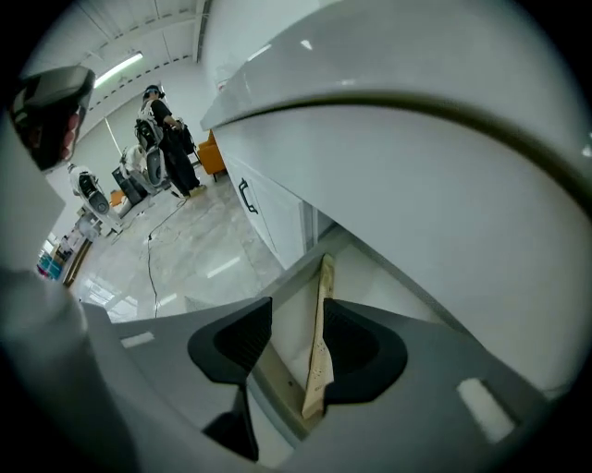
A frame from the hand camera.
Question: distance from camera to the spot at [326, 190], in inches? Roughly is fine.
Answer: 4 in.

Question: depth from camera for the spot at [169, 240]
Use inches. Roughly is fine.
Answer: 43 in.

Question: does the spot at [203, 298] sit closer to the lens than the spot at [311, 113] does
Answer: No.

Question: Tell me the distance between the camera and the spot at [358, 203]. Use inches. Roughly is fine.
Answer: 4 in.

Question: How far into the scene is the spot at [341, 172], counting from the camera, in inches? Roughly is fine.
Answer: 3 in.

